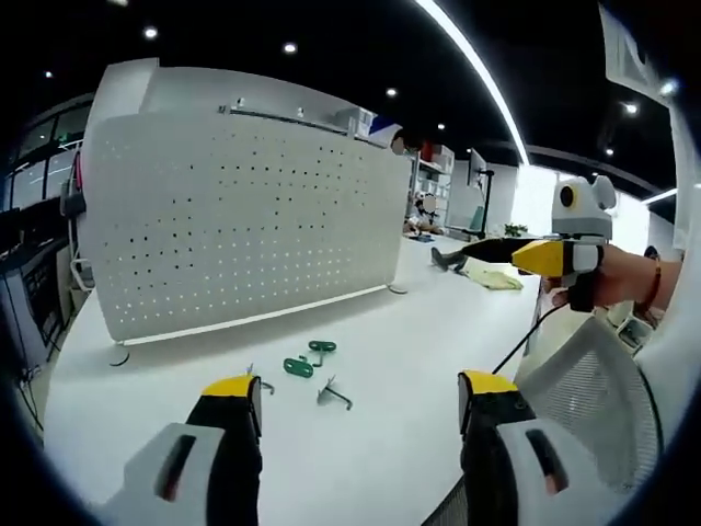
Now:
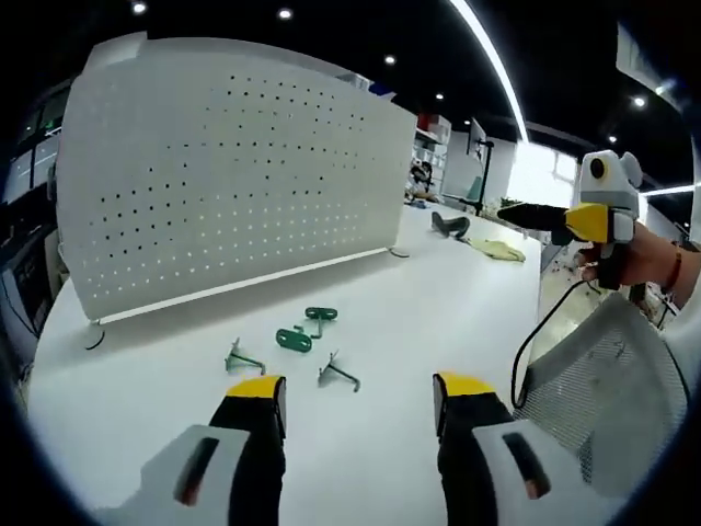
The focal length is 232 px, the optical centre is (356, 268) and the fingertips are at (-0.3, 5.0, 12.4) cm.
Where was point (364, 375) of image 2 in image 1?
[358, 396]
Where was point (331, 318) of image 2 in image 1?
[331, 350]
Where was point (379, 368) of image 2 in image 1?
[376, 391]
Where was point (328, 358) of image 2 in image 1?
[326, 381]
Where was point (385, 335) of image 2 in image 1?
[378, 365]
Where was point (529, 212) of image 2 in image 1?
[494, 247]
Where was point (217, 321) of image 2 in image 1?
[232, 350]
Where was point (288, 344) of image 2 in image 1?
[294, 371]
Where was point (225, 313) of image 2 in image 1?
[238, 344]
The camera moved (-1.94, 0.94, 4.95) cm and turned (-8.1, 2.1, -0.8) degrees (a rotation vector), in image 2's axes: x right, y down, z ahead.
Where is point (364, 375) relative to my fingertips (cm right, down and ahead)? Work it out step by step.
Match in image 1: (358, 396)
Lens distortion: too large to triangulate
Estimated depth ≈ 23.8 cm
Right of the camera ≈ 0.9 cm
Down from the camera ≈ 11.8 cm
Offset = (right, down, depth) − fingertips = (0.9, 11.8, 23.8) − (-0.3, 5.0, 12.4) = (1.2, 6.8, 11.4) cm
Between the fingers? no
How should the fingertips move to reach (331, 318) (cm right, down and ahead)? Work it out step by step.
Match in image 1: (331, 350)
Lens distortion: small
With the camera's turn undone = (331, 350) rotated by (8.1, -2.1, 0.8) degrees = (323, 315)
Shift in x = 323 − 331 = -8 px, too small to triangulate
Estimated depth ≈ 31.7 cm
Right of the camera = (x − centre x) × depth ÷ focal length = (331 − 356) × 31.7 ÷ 232 = -3.4 cm
Down from the camera = (y − centre y) × depth ÷ focal length = (318 − 268) × 31.7 ÷ 232 = 6.8 cm
Offset = (right, down, depth) − fingertips = (-3.4, 6.8, 31.7) − (-0.3, 5.0, 12.4) = (-3.1, 1.8, 19.3) cm
Between the fingers? no
